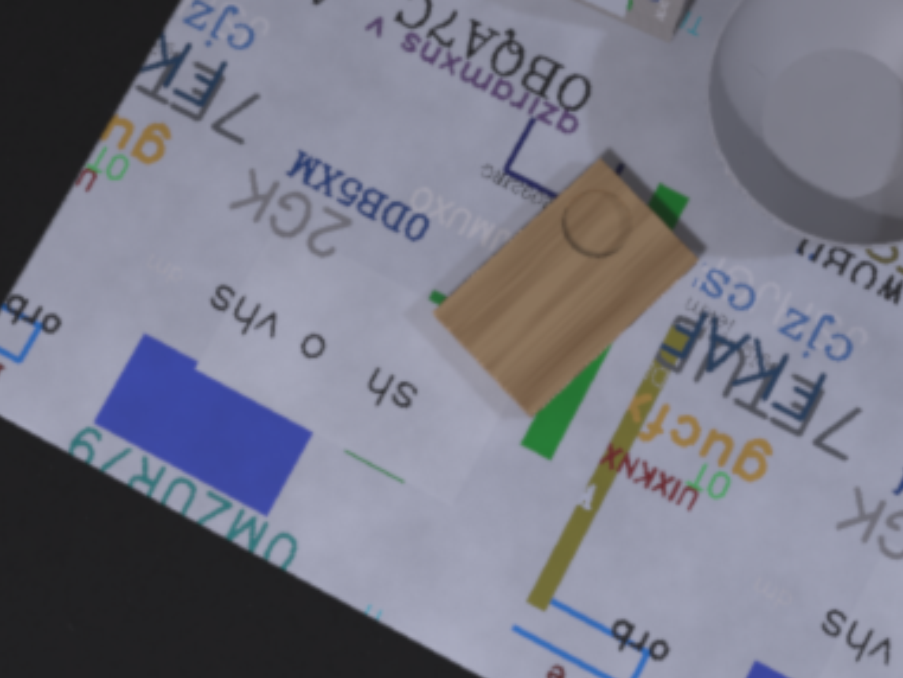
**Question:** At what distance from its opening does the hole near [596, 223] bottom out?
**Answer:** 5 mm.

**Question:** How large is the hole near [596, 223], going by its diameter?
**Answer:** 37 mm.

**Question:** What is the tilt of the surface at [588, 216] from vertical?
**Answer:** 90 deg.

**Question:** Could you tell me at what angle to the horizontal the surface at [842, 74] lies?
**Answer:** 0 deg.

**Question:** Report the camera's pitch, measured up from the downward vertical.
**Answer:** 10 deg.

